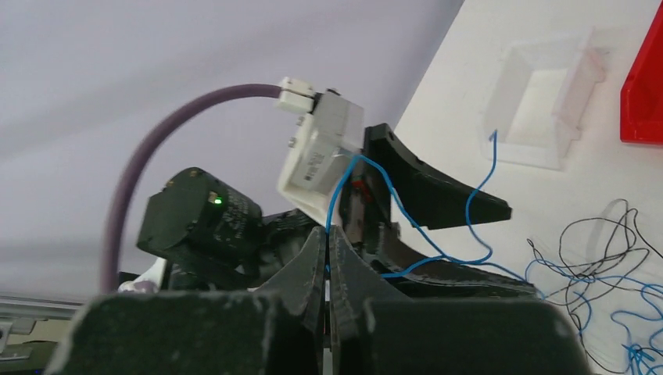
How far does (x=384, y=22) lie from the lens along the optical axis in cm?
75.5

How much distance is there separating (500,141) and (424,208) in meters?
0.365

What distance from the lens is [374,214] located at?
20.6 centimetres

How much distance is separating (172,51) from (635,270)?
752 mm

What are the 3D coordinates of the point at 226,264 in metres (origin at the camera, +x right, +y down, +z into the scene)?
(-0.064, 0.049, 0.215)

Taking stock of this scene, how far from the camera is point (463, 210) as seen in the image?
0.257 metres

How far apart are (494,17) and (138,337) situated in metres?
0.799

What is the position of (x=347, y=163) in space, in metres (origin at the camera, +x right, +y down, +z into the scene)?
(0.011, -0.013, 0.180)

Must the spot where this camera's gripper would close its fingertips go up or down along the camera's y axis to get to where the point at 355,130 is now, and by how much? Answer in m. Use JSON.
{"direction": "up", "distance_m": 0.047}

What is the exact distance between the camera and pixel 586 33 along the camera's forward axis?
1.409 ft

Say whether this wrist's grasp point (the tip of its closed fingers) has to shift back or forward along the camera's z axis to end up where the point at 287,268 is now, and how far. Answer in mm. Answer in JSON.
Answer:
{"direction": "back", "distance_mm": 55}

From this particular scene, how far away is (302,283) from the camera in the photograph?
0.270 feet

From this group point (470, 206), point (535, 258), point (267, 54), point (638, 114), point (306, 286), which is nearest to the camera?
point (306, 286)

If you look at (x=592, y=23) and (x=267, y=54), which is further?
(x=267, y=54)

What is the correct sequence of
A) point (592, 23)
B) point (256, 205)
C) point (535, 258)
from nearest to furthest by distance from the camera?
point (256, 205), point (535, 258), point (592, 23)

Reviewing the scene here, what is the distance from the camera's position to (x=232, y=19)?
0.628 meters

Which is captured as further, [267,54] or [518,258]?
[267,54]

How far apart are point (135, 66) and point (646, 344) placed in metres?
0.814

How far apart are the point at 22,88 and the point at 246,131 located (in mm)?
366

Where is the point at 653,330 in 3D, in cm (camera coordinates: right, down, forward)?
(34.6, 15.2, 35.0)

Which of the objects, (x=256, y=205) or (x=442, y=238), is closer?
(x=256, y=205)

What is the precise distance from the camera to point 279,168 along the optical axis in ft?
2.561

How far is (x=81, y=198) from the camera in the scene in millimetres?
642

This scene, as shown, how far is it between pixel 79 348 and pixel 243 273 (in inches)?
7.97

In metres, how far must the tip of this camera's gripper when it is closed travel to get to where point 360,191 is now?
0.059

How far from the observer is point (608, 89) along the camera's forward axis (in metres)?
0.456

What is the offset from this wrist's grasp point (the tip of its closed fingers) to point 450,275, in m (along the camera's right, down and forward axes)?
(0.071, 0.032, 0.039)
